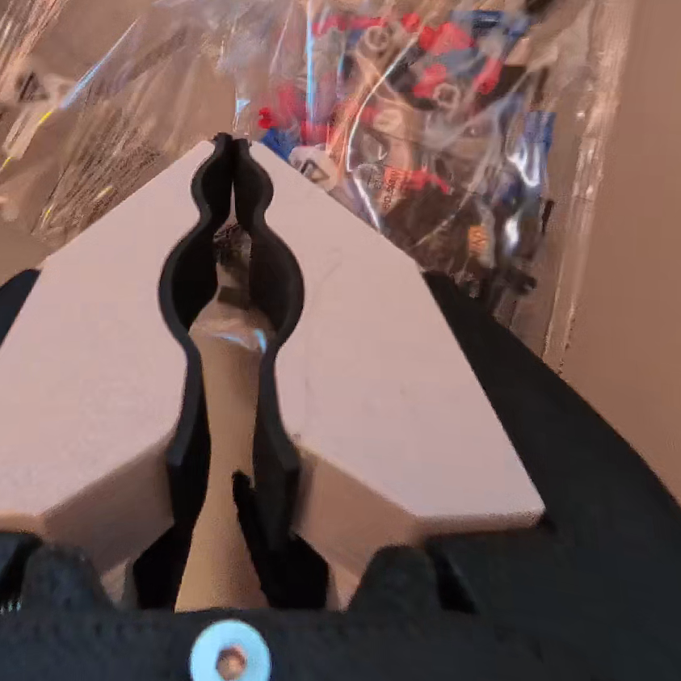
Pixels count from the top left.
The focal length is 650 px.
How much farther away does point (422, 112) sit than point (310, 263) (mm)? 83 millimetres.
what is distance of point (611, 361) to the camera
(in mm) 186 millimetres.
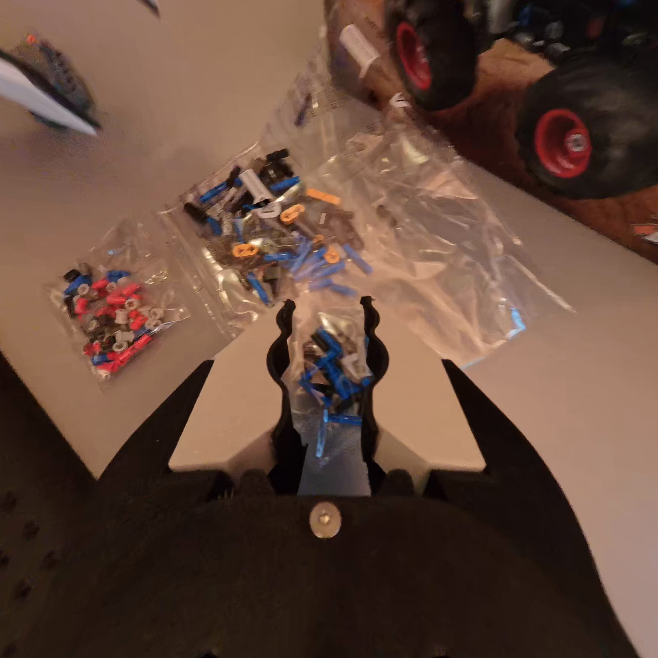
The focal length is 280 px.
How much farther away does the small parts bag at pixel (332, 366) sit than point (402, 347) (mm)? 69 millimetres.
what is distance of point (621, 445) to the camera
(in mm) 151 millimetres.
